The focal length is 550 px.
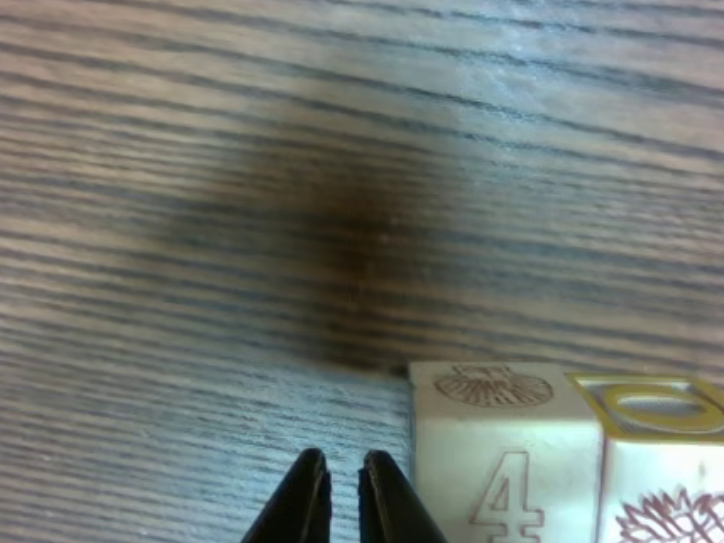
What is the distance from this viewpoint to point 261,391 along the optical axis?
0.121 meters

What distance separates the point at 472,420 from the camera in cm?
8.8

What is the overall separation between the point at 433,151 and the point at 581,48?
0.033m

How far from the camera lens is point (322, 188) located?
113 millimetres

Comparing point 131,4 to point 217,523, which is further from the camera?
point 217,523

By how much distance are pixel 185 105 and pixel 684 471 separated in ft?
0.364

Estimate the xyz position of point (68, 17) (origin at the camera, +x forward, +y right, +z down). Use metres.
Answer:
(0.109, -0.059, -0.051)

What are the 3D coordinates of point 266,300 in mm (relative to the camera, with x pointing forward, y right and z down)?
(118, -21, 6)

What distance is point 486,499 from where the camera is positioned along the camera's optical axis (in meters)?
0.088

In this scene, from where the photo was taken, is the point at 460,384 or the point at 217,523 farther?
the point at 217,523

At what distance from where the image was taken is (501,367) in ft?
0.374

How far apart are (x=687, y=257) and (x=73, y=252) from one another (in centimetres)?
12.9

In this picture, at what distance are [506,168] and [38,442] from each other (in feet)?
0.403

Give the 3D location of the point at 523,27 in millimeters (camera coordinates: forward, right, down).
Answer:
(106, 31, -46)

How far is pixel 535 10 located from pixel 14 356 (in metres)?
0.133

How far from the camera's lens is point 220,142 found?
11.2 cm

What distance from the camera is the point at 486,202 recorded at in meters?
0.112

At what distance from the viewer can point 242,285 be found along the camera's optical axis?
0.384ft

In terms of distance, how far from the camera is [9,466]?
5.01 inches

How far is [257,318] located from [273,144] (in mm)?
37
